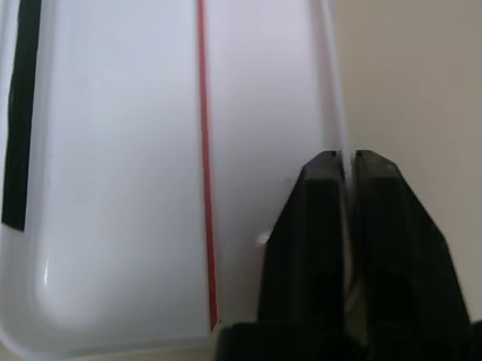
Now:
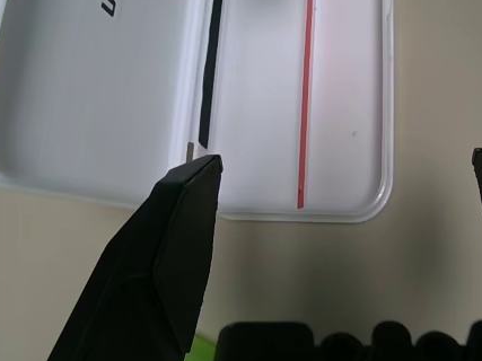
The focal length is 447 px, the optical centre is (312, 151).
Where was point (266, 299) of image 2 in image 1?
out of view
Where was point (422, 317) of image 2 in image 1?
out of view
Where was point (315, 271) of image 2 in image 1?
out of view
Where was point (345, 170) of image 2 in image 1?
out of view
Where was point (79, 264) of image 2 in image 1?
out of view
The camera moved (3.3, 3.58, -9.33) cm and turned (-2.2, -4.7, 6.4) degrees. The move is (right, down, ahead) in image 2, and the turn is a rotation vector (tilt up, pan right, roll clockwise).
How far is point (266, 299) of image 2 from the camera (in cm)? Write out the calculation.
Match in image 1: out of view, so can't triangulate
Estimated depth ≈ 18.5 cm
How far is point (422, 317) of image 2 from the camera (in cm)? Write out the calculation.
Match in image 1: out of view, so can't triangulate
Estimated depth ≈ 17.2 cm
